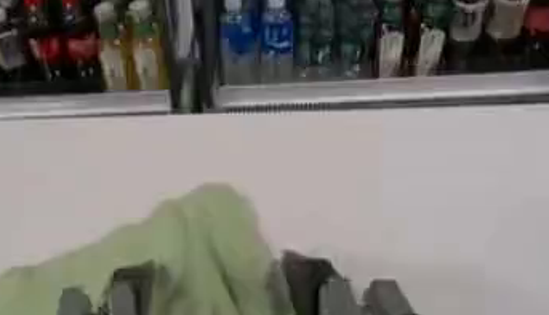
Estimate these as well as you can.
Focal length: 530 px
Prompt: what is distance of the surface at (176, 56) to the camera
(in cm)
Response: Its depth is about 97.1 cm.

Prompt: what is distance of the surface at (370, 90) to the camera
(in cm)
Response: Its depth is about 104.9 cm.

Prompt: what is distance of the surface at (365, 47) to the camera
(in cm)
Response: Its depth is about 106.9 cm.

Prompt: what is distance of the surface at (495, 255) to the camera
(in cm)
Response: Its depth is about 24.0 cm.

